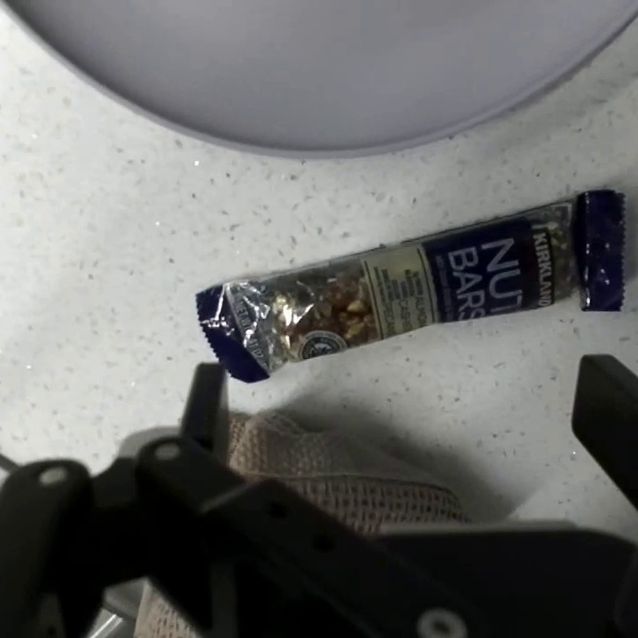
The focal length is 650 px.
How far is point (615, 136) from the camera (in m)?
0.239
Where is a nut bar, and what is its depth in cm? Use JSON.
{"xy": [497, 267], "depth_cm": 23.9}
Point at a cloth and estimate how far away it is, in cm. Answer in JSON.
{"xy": [370, 490], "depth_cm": 24.4}
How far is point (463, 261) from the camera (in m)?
0.239
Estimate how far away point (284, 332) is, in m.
0.250
